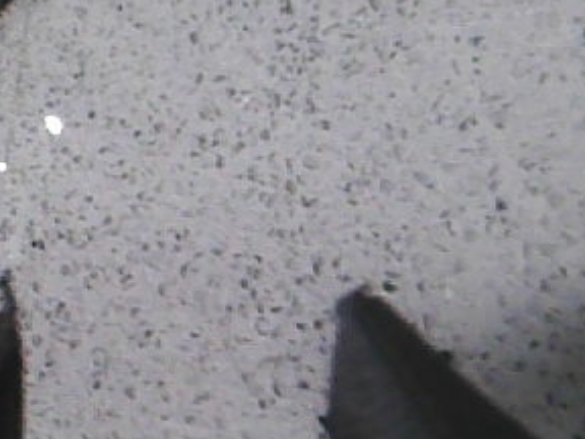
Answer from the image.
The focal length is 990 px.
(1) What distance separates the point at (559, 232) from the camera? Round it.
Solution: Depth: 0.20 m.
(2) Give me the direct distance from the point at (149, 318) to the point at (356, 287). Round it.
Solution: Estimated: 0.05 m.
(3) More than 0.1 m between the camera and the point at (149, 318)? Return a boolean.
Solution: True
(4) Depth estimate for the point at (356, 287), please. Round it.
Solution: Somewhere near 0.21 m.
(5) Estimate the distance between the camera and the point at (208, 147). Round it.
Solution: Maybe 0.23 m.
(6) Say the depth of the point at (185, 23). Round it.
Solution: That's 0.24 m.
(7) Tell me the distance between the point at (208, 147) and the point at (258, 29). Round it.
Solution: Approximately 0.03 m.
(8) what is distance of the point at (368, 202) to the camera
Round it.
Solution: The depth is 0.21 m.
